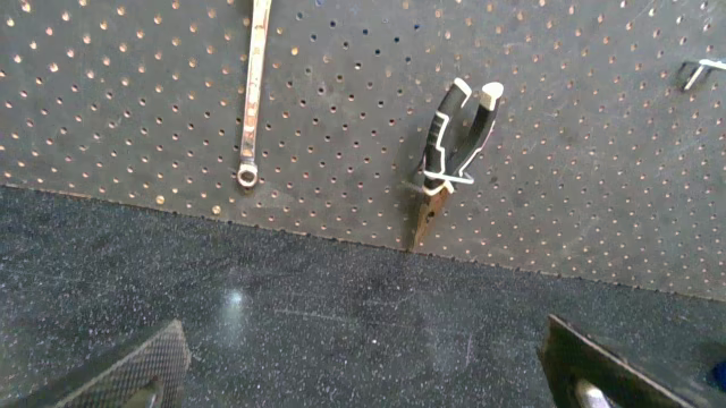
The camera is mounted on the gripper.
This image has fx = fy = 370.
Q1. Does the end effector have to travel left to line up with the pliers seen at column 447, row 160? Write 1 for yes and 0 for no.
A1. 0

Q2. How far left or right should I steer the arm to line up with the wrench seen at column 243, row 180?
A2. That's 0.120 metres to the left.

Q3. Looking at the image, is the pegboard seen at column 588, row 204 situated on the gripper's left or right?
A3. Right, that's it.

Q4. Work out how far the pliers seen at column 447, row 160 is from the camera's viewpoint.
A4. Around 0.333 metres.

